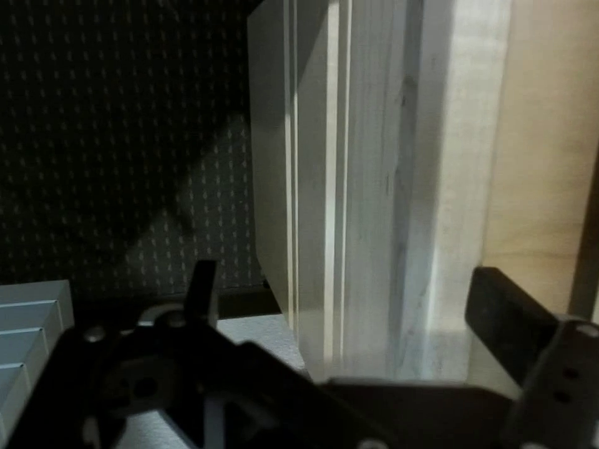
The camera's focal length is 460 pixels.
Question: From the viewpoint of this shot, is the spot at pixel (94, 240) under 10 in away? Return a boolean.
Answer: false

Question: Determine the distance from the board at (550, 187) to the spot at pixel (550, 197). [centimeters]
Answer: ~0.4 cm

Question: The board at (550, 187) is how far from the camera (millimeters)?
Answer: ~160 mm

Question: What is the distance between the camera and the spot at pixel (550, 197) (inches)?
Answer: ~6.3 in

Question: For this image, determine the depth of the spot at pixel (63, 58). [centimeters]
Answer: ~69.8 cm

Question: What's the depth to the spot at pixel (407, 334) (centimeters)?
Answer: ~24.9 cm

